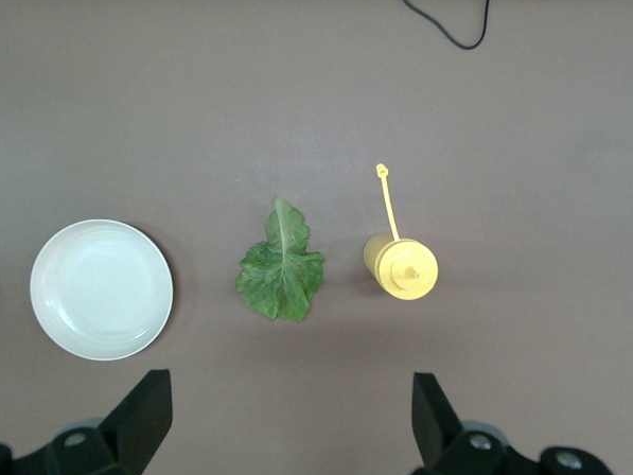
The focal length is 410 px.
how far sideways is the lettuce leaf from the tool tip
[millimeters] No need to be exact.
=> 46 left
How far forward is the lettuce leaf, measured from the fingertips along where the gripper points, in millimeters? No need to be exact. Number only.
=> 406
